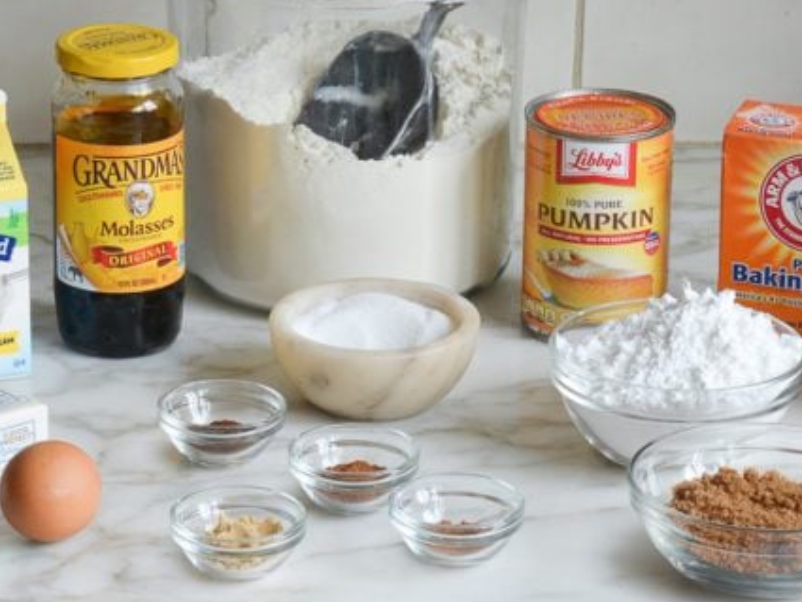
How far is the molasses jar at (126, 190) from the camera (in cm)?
136.2
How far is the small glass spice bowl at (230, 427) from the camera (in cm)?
129.3
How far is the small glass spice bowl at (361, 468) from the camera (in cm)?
122.9
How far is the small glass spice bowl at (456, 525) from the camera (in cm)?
117.5
